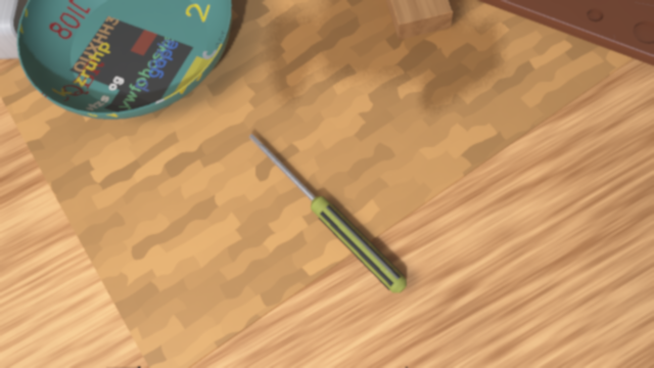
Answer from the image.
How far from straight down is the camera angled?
24°.

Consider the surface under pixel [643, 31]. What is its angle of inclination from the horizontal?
1°.

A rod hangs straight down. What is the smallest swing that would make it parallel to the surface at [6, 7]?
90°.

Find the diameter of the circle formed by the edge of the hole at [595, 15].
0.010 m.

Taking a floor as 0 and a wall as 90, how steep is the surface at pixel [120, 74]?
0°.

